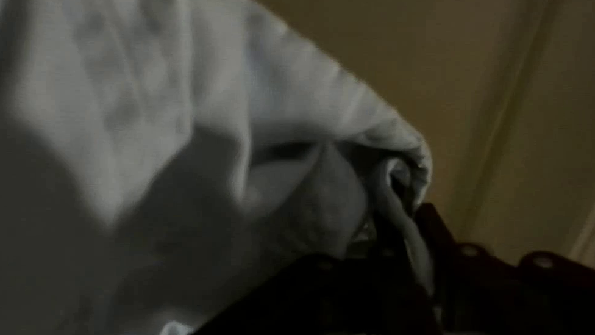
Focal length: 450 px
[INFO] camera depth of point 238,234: 16.3 centimetres
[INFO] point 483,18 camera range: 43.5 centimetres
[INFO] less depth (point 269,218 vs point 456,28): point 269,218
